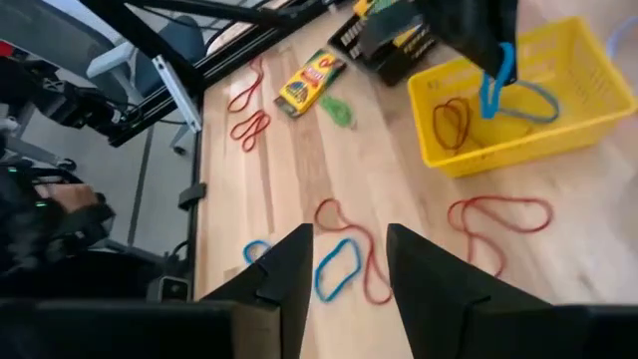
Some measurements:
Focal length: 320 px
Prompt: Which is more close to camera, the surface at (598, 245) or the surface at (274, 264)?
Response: the surface at (274, 264)

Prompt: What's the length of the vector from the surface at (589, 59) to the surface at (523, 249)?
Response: approx. 170 millimetres

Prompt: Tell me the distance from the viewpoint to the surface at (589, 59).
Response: approx. 271 millimetres

